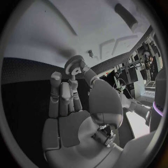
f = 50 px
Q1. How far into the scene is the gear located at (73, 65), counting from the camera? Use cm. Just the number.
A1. 11.5

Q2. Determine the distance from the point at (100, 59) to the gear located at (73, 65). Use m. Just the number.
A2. 0.183

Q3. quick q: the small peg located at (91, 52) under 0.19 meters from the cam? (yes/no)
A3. Yes.

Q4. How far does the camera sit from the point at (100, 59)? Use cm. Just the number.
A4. 23.2

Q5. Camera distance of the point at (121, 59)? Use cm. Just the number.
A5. 33.0

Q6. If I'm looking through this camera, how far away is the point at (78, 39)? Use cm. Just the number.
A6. 9.0

